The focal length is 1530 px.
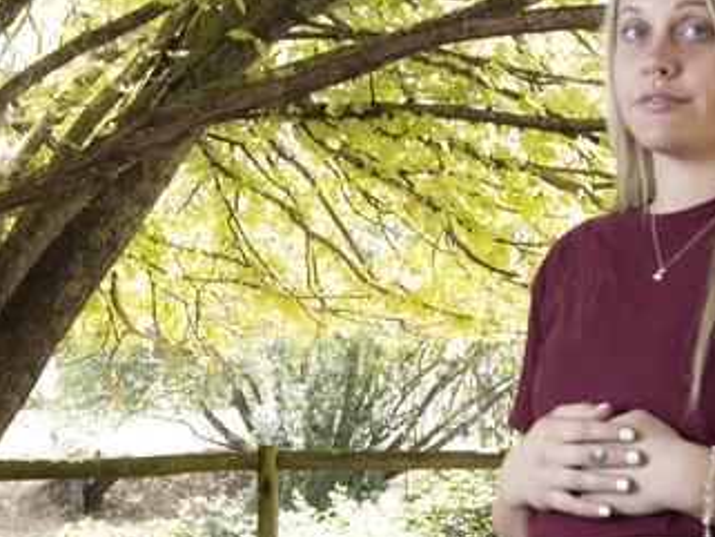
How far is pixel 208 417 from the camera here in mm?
19567

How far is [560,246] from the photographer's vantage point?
60.4 inches

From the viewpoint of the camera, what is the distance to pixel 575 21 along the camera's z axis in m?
3.13

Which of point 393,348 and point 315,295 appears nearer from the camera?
point 315,295

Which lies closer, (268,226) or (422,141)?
(422,141)

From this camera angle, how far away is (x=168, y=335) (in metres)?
8.69

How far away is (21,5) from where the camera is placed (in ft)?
9.87

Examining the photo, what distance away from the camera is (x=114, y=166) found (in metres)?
3.58

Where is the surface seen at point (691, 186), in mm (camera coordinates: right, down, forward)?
(303, -75, 1378)

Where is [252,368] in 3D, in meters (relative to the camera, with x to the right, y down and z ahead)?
(-1.25, 1.20, 18.45)

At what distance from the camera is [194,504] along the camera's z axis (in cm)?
1884

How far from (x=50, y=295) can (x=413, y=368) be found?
1400 cm

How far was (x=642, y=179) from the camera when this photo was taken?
1465mm

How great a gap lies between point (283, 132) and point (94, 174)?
10.1ft

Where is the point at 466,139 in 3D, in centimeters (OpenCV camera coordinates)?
(41, -49, 578)

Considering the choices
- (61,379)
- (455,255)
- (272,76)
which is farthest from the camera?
(61,379)

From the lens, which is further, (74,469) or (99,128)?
(74,469)

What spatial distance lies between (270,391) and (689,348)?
17.6 meters

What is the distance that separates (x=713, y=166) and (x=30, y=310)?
3.63m

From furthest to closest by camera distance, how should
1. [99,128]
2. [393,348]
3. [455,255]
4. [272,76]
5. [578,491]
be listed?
1. [393,348]
2. [455,255]
3. [99,128]
4. [272,76]
5. [578,491]

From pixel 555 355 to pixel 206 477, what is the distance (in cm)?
1903

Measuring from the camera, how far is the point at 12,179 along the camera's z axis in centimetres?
517

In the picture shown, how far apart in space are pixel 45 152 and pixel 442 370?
42.9 feet
